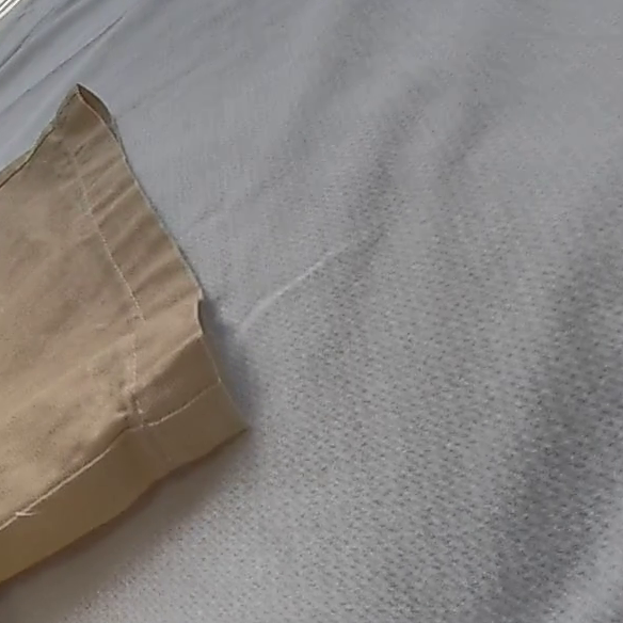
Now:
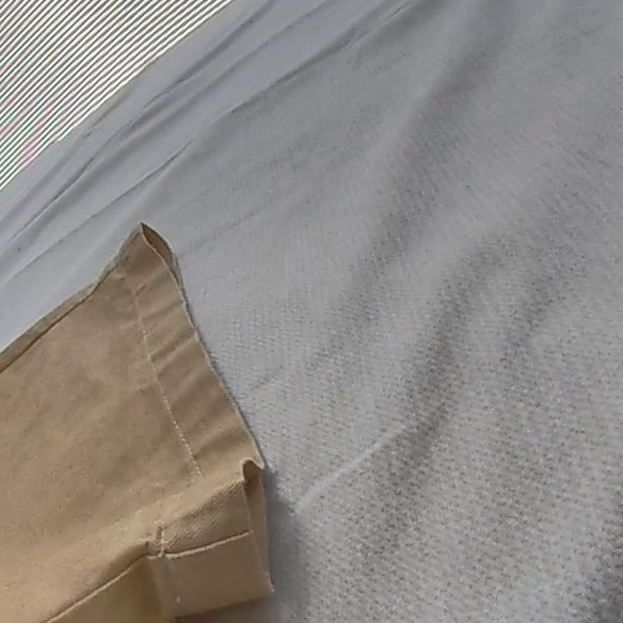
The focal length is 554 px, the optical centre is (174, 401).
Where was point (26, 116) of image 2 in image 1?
out of view
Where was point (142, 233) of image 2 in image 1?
[78, 94]
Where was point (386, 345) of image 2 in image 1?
[324, 172]
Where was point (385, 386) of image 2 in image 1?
[323, 208]
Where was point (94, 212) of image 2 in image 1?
[30, 86]
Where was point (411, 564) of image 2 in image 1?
[352, 365]
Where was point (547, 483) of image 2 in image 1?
[482, 281]
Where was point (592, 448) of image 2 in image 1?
[525, 248]
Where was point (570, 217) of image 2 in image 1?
[505, 52]
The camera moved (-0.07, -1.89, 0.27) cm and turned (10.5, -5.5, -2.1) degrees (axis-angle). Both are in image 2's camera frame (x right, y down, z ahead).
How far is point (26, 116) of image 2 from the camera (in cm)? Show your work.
In image 1: out of view, so can't triangulate
Depth ≈ 113.7 cm
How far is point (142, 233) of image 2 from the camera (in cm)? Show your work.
In image 1: (78, 94)
Lens distortion: too large to triangulate
Depth ≈ 28.0 cm
